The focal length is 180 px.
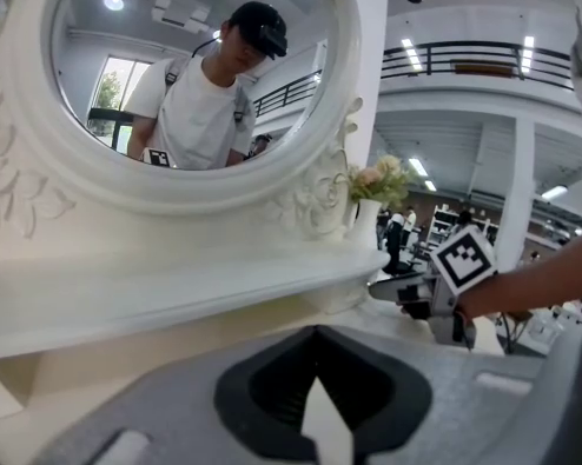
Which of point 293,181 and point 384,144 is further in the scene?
point 384,144

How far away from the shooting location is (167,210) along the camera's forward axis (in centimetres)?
17.5

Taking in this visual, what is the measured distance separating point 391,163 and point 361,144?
0.10 meters

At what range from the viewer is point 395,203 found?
416mm

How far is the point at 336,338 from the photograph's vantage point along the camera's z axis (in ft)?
0.27

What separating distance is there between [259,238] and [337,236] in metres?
0.21

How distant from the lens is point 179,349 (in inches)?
6.36

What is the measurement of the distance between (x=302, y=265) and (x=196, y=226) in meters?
0.14

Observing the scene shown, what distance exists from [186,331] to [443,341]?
0.35m

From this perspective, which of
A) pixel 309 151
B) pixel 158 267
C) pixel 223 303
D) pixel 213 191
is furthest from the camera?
pixel 309 151

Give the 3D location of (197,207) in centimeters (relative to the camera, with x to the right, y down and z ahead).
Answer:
(-10.8, -2.9, 19.4)

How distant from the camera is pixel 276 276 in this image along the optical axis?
192mm

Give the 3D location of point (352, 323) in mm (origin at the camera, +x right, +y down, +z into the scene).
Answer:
(96, 143, 249)

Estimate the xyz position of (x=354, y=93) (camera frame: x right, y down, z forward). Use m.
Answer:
(0.122, -0.285, 0.297)

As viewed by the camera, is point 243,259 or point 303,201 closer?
point 243,259

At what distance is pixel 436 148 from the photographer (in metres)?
2.68

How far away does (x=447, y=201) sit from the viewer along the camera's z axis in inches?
162.96

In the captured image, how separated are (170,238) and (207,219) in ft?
0.17

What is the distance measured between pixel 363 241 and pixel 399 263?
2673mm

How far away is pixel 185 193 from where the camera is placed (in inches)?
7.14

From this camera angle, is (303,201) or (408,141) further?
(408,141)

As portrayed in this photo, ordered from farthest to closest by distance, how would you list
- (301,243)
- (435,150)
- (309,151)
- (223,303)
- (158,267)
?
(435,150) > (301,243) > (309,151) > (158,267) > (223,303)

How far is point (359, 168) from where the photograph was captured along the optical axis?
0.43 m
